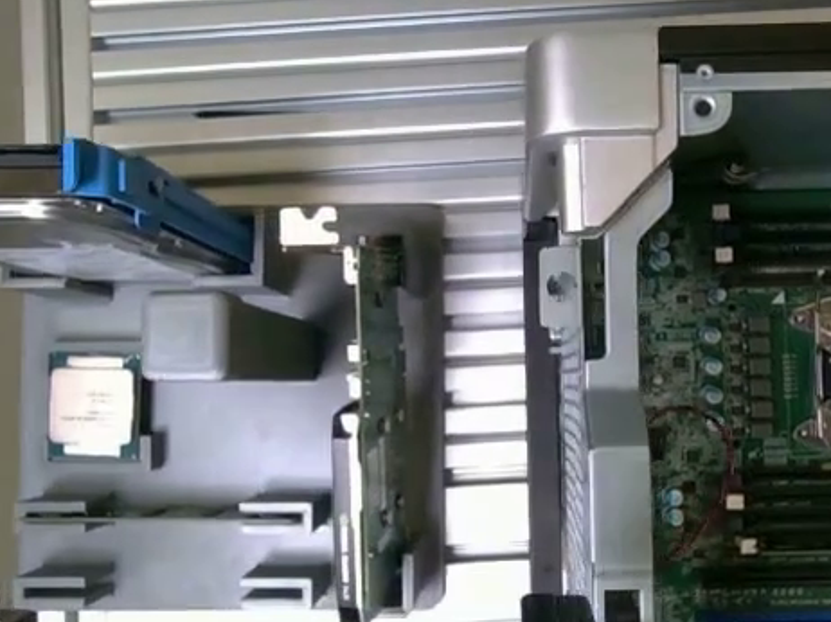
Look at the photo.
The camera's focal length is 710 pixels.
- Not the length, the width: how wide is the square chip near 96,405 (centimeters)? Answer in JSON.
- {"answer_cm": 5}
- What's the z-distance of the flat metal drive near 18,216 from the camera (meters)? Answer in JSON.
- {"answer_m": 0.22}
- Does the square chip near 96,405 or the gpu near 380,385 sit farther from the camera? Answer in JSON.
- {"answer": "square chip"}
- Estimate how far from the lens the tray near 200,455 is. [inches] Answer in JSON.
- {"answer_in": 14}
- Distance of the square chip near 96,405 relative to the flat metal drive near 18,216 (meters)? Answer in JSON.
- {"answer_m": 0.15}
